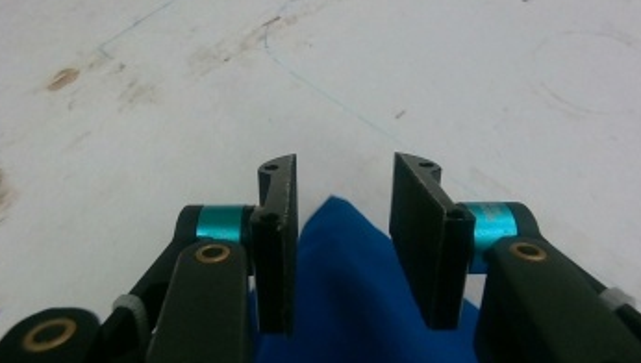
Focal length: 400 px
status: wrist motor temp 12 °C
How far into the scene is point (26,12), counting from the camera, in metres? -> Roughly 0.223 m from the viewpoint.
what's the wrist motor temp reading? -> The wrist motor temp is 12 °C.
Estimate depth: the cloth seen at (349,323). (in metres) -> Estimated at 0.111 m.
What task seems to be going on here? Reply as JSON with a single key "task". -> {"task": "possibly picking up or moving a blue cloth-like item"}
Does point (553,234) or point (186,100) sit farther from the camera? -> Point (186,100) is further away.
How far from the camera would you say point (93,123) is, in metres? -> Looks like 0.176 m.
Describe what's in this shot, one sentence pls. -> A black gripper with teal bands and open jaws is over a blue cloth-like item on a stained, whitish surface.
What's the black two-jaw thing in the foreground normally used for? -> It's a gripper, normally used for grasping and holding objects.
